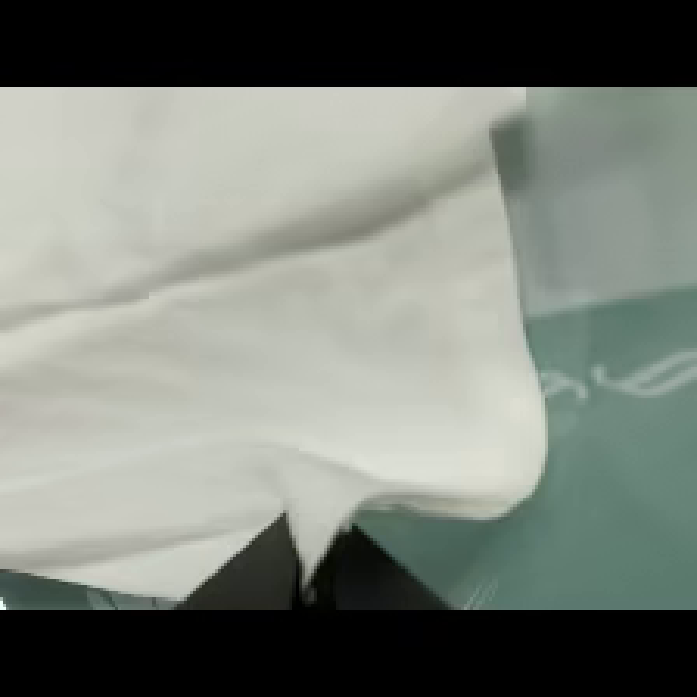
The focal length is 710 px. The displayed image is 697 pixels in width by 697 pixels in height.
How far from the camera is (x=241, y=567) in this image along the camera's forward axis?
148mm

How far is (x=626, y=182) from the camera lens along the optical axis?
177mm

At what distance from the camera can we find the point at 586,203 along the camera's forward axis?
0.185 metres

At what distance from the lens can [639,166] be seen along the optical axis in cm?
17.4

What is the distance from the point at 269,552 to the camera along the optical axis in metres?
0.158

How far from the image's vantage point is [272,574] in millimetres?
147

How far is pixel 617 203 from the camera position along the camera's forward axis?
18.0 cm

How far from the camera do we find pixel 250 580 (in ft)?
0.468
